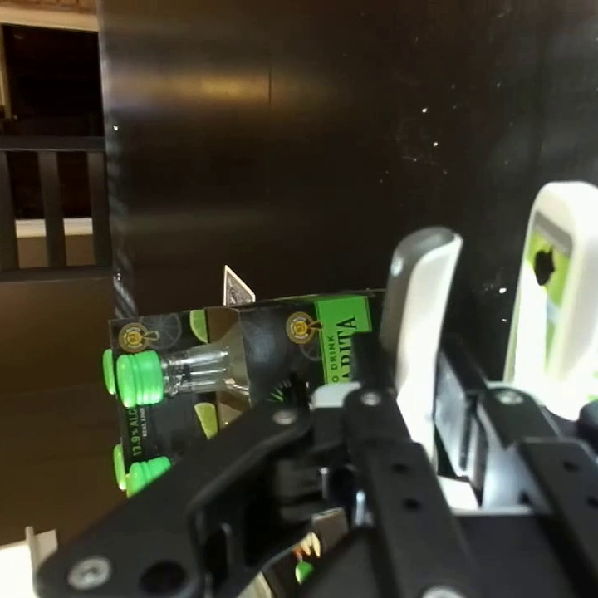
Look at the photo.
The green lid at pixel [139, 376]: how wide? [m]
~0.02 meters
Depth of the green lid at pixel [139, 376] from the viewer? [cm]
~29 centimeters
